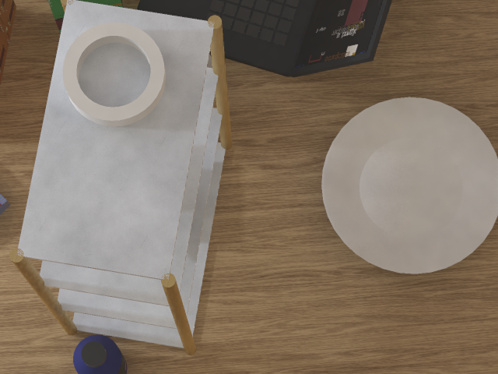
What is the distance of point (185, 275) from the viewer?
2.207m

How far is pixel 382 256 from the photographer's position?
2.374 meters

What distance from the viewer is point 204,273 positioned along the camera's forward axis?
7.841 feet

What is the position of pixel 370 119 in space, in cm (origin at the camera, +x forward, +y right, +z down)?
(241.4, 16.0, -8.9)

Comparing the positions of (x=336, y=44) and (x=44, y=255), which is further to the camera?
(x=336, y=44)

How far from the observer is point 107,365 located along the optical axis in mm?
2242

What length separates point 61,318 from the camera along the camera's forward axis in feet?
7.328

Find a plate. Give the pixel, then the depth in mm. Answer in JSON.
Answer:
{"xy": [411, 185], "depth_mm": 2408}

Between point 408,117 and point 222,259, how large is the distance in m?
0.308

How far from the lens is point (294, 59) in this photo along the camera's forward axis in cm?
243.8

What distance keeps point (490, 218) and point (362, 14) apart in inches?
12.47

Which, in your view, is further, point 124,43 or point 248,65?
point 248,65

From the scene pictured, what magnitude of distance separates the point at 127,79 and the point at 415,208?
0.624 meters

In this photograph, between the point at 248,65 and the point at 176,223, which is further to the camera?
the point at 248,65

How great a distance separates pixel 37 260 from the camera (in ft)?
7.861

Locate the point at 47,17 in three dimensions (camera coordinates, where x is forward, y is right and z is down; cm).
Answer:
(246.9, -27.1, -22.8)

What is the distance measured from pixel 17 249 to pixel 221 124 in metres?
0.500

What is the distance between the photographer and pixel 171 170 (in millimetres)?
1878
